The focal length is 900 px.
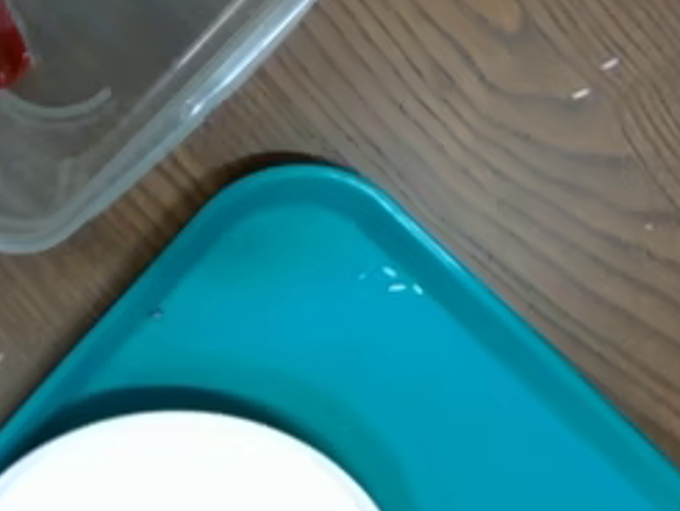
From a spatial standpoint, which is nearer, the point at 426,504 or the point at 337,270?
the point at 337,270

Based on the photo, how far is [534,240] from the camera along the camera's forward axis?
0.36 meters

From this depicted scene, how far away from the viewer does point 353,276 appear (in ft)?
1.13

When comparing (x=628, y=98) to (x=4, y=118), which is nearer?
(x=4, y=118)

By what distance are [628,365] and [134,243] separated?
0.20m

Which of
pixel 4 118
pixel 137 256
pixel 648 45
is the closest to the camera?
pixel 4 118

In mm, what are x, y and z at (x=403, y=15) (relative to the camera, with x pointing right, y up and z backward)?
(22, 85, -334)

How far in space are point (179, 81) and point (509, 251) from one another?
140 mm

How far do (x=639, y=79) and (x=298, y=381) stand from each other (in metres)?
0.17

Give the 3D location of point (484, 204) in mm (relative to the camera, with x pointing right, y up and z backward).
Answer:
(54, 19, -351)

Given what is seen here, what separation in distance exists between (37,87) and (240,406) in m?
0.14

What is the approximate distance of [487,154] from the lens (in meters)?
0.35

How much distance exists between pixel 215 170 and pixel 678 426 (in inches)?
8.60

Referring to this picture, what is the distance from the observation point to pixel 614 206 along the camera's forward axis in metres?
0.36

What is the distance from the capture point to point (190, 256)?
0.33m

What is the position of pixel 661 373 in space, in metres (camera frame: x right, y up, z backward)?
(0.131, -0.049, -0.376)

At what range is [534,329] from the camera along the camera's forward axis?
35.7 centimetres

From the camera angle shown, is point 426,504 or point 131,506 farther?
point 426,504

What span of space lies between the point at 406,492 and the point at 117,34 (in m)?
0.21

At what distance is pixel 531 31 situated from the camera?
1.128ft

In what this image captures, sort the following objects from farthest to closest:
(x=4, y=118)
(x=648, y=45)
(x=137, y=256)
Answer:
(x=648, y=45), (x=137, y=256), (x=4, y=118)

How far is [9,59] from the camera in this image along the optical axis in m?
0.28

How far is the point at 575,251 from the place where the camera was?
0.36 metres
